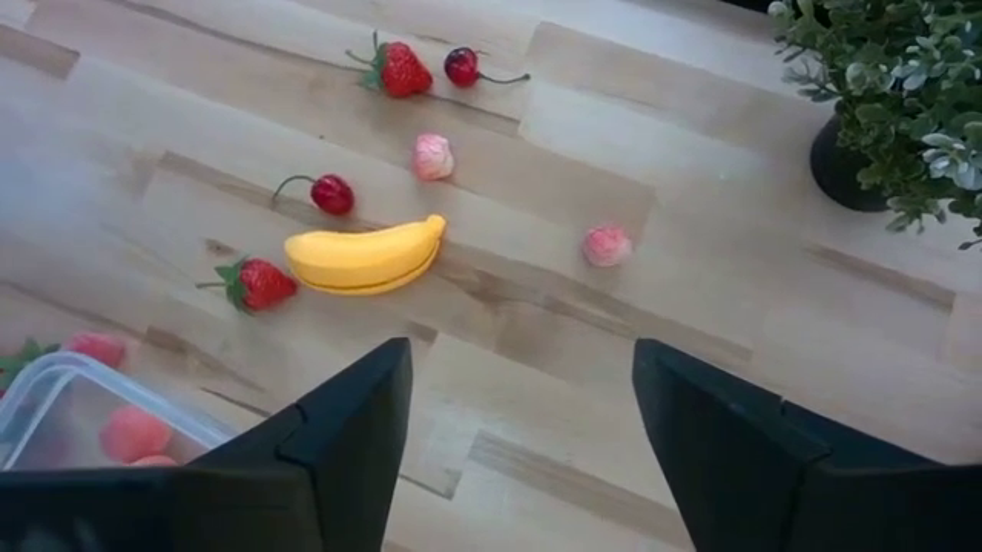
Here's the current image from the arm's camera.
Which way should the pink berry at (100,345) slide to reach the nearer side edge of the photo, right or left?
Left.
Coming at the banana from the side opposite the gripper: is that from the left or right in the image?
Left.
Looking at this photo, which side of the banana holds the pink berry, right or left?
Left.
Discarding the one that sits higher in the picture, which of the banana or the pink berry is kept?
The pink berry.
